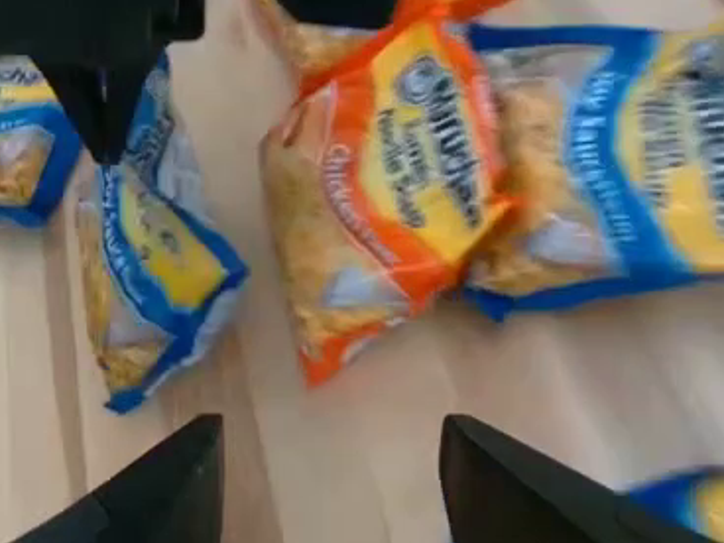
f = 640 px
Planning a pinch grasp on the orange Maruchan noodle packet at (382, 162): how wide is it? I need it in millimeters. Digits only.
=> 110
